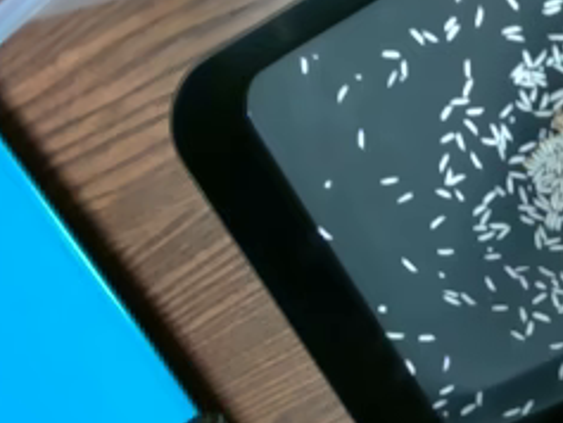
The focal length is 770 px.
(1) What's the as-the-crow-flies distance from pixel (98, 314) to pixel (376, 5)?
[A] 6.7 inches
[B] 3.1 inches
Solution: A
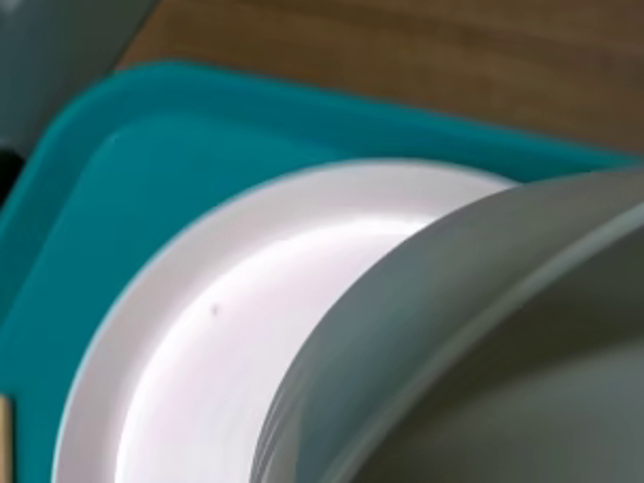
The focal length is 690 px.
(2) What's the as-the-crow-flies distance from pixel (32, 241) to pixel (81, 322)?
[A] 1.6 inches
[B] 3.0 inches
[C] 0.9 inches
Solution: A
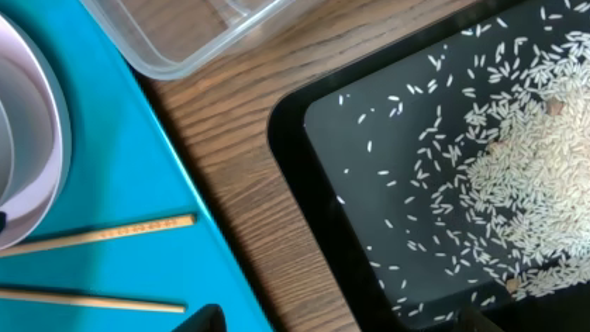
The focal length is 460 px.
(3) What's the as-the-crow-flies distance from pixel (34, 27) to pixel (447, 127)?
[A] 10.9 inches
[B] 16.3 inches
Solution: A
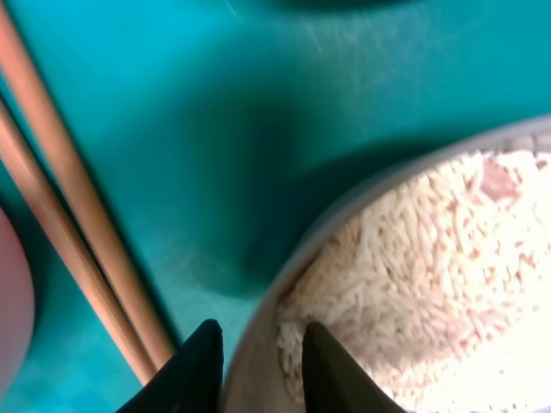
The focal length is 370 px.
(4) What's the as-the-crow-flies distance from pixel (499, 83) to pixel (274, 115)?
[A] 4.5 inches
[B] 9.2 inches
[C] 2.2 inches
Solution: C
